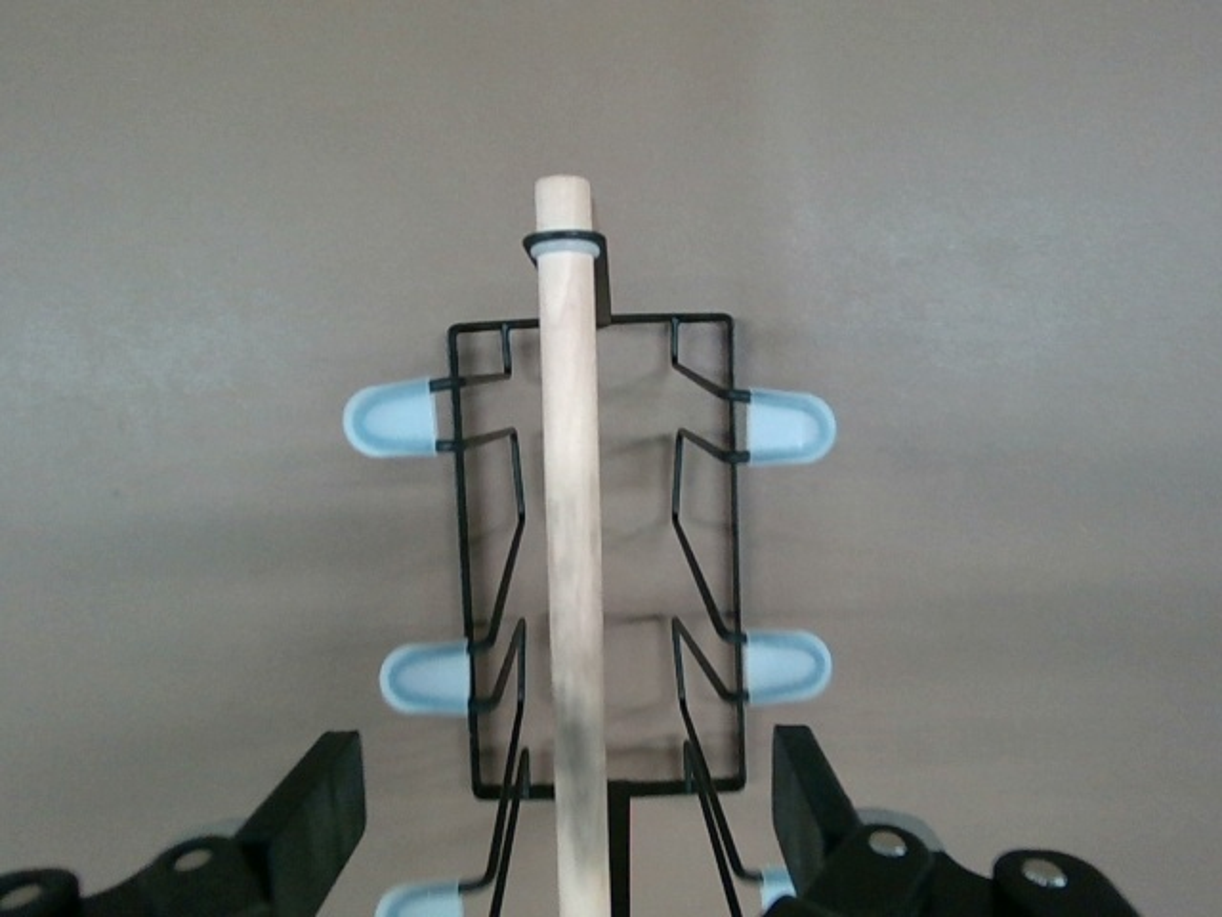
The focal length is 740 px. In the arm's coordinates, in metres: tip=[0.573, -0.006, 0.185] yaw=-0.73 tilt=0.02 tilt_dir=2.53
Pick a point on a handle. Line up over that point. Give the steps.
Handle: pixel (569, 554)
Going straight down, the gripper lands at: (574, 724)
Gap right in the image ≈ 0.000 m
Gap up in the image ≈ 0.040 m
Image right, in the arm's axes = (cos(yaw), sin(yaw)) = (cos(-0.73), sin(-0.73)) = (0.745, -0.667)
Image up, in the arm's axes = (-sin(yaw), cos(yaw)) = (0.667, 0.745)
Move = gap right × image right + gap up × image up = 0.000 × (0.745, -0.667) + 0.040 × (0.667, 0.745) = (0.027, 0.030) m
Goal = tip + move = (0.573, -0.006) + (0.027, 0.030) = (0.600, 0.024) m
Distance to move = √(0.027² + 0.030²) = 0.040 m
Lined up to begin with (within 0.02 m)? 0.040 ≥ 0.02, so no
